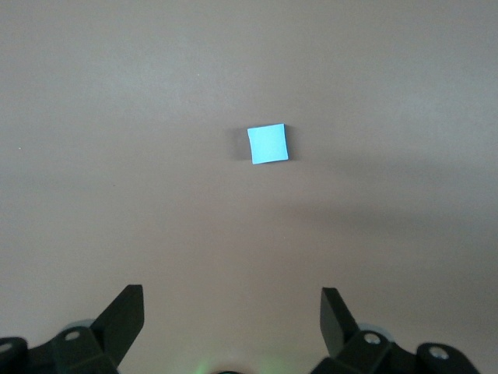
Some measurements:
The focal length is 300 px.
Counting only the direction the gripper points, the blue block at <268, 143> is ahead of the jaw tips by 356 mm.
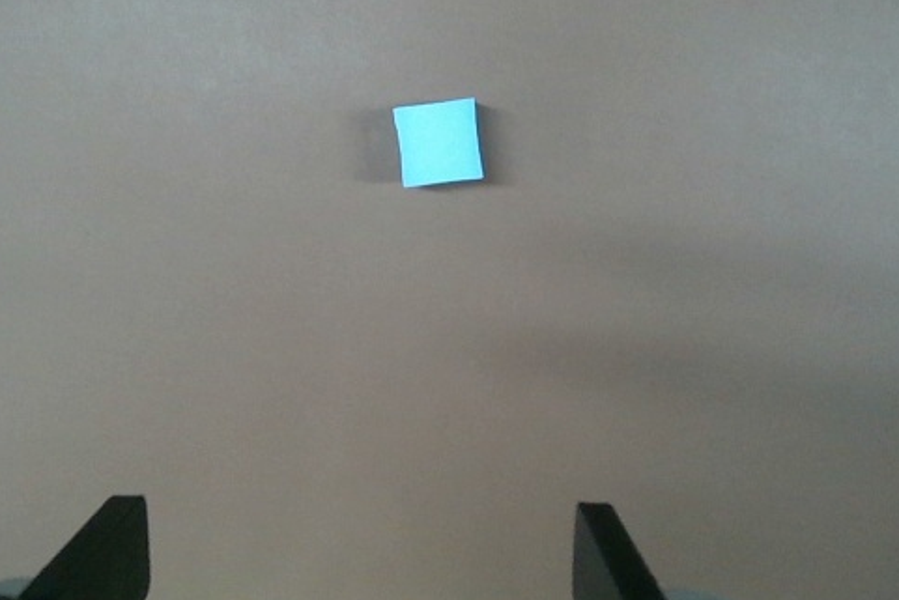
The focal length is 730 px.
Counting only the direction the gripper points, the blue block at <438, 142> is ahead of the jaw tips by 395 mm.
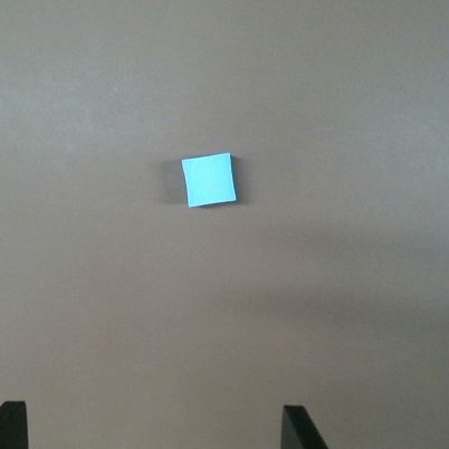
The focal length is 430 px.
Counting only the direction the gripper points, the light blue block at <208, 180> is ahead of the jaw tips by 399 mm.
